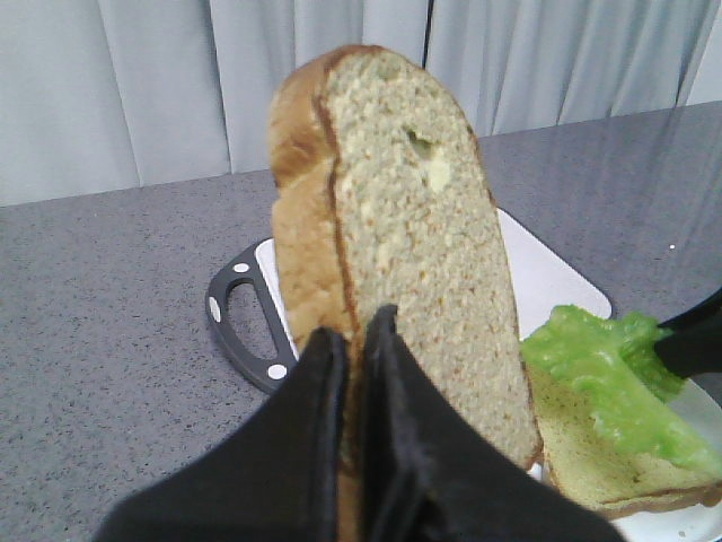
What's the camera's distance to the spot at pixel (x=272, y=154)?
A. 12.9 cm B. 28.3 cm
Answer: A.
If I'm looking through this camera, how far away is the spot at pixel (x=565, y=323)?
A. 17.3 cm B. 25.8 cm C. 11.6 cm D. 38.6 cm
Answer: D.
Where along the depth axis is the spot at pixel (x=99, y=233), counting from the camera?
A. 32.5 cm B. 61.4 cm
Answer: B.
How far would I have to move to get from the spot at pixel (x=272, y=154) to the spot at pixel (x=389, y=181) in a straight line?
A. 3.0 cm B. 5.4 cm
Answer: A.
What distance is there between the spot at pixel (x=412, y=367) and the spot at pixel (x=565, y=323)?
A. 18.4 cm B. 31.5 cm
Answer: B.
Between the spot at pixel (x=433, y=99) and the spot at pixel (x=289, y=453), which is nearer the lens?
A. the spot at pixel (x=433, y=99) B. the spot at pixel (x=289, y=453)
Answer: B.
